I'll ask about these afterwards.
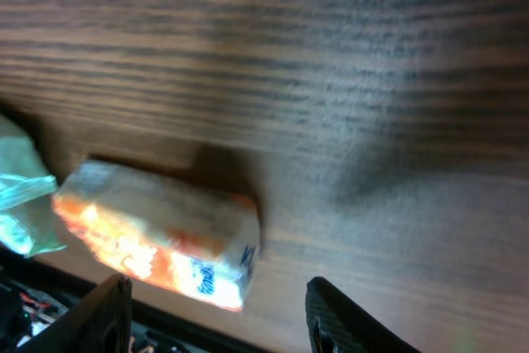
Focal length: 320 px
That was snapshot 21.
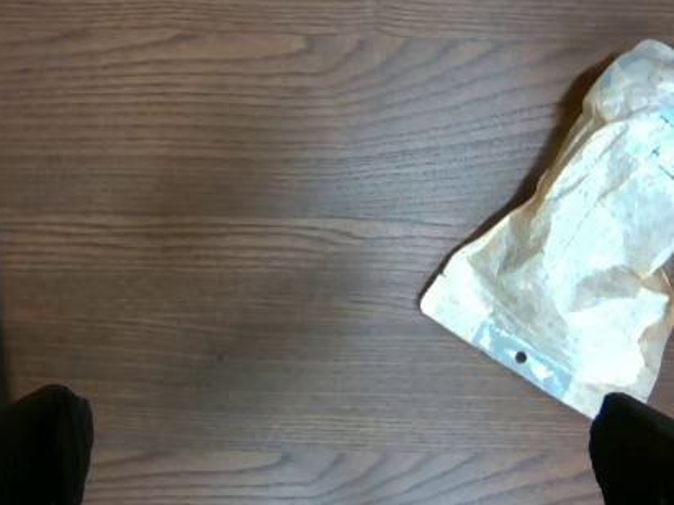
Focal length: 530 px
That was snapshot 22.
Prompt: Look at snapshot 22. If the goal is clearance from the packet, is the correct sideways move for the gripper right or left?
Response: left

